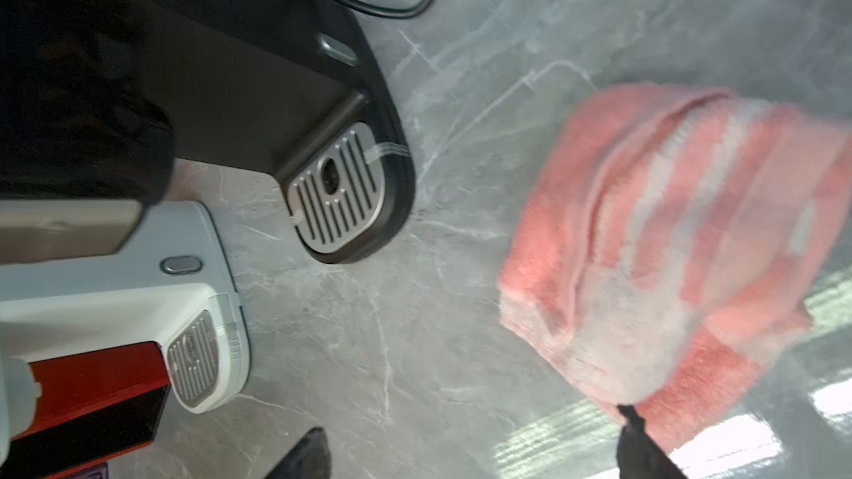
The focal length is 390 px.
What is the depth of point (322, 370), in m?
0.339
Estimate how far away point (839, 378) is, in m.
0.177
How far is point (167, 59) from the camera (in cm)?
20.0
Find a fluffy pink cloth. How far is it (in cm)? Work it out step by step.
Pixel: (688, 205)
Endpoints: (613, 405), (734, 95)
Apparent size = sqrt((734 - 613)^2 + (405 - 95)^2) = 333 px
Actual size: about 12.9 cm
Distance = focal length * actual size / apparent size = 390 * 12.9 / 333 = 15.1 cm
